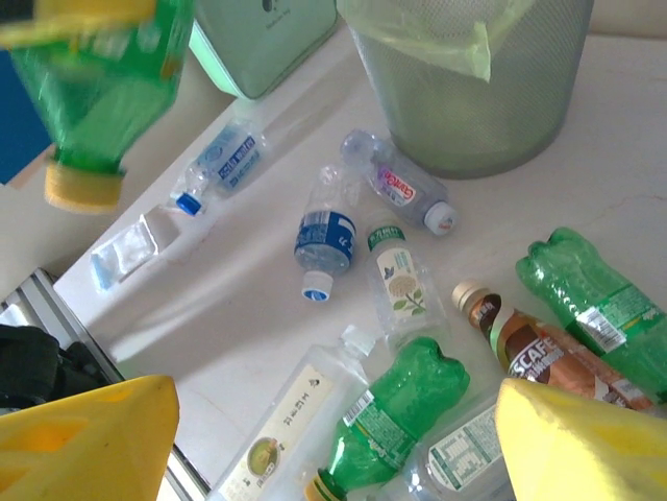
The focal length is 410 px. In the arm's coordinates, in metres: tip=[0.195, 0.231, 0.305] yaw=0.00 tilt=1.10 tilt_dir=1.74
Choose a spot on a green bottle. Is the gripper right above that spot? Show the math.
Green bottle: at (424, 383)
Spot straight below the gripper: (444, 487)
Gap right in the image ≈ -0.006 m
Gap up in the image ≈ 0.071 m
Image right, in the arm's axes = (cos(yaw), sin(yaw)) = (cos(0.00), sin(0.00)) = (1.000, 0.000)
Image up, in the arm's axes = (-sin(yaw), cos(yaw)) = (0.000, 1.000)
Move = gap right * image right + gap up * image up = -0.006 * (1.000, 0.000) + 0.071 * (0.000, 1.000) = (-0.006, 0.071) m
New position = tip + move = (0.195, 0.231) + (-0.006, 0.071) = (0.189, 0.302) m
Distance to move = sqrt((-0.006)^2 + 0.071^2) = 0.071 m
Lined up (within 0.02 m)? 0.071 >= 0.02, so no
